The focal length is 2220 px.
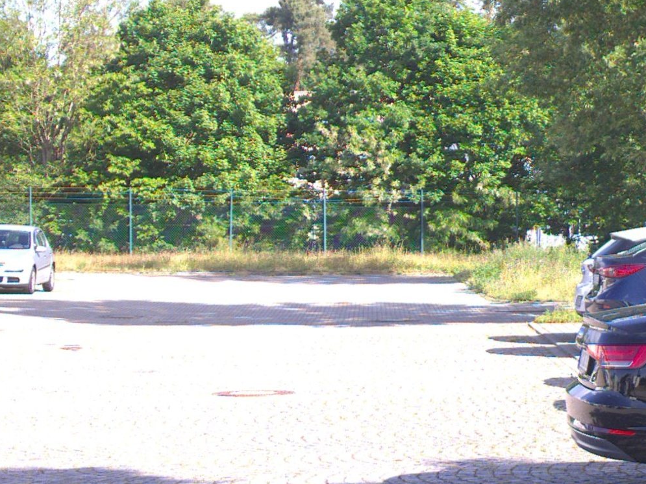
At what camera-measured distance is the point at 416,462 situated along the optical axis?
50.6ft

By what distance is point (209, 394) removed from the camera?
2177 cm

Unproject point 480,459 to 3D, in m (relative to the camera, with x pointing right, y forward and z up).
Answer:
(1.09, 15.45, -1.50)

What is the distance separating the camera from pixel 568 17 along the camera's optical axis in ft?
105

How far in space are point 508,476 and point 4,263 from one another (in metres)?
34.4

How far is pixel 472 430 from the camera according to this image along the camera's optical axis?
57.4 ft

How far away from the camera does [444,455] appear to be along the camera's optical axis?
624 inches

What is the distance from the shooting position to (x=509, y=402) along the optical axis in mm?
20064

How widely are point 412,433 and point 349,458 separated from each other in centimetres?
148

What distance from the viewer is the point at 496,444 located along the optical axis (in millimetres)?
16398

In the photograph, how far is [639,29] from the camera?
31810 millimetres

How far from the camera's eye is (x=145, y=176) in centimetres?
8028

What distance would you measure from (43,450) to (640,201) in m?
51.1

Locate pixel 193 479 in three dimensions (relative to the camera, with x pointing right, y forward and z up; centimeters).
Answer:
(-86, 1483, -157)

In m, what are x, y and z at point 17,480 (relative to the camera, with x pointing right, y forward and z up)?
(-2.09, 15.31, -1.62)
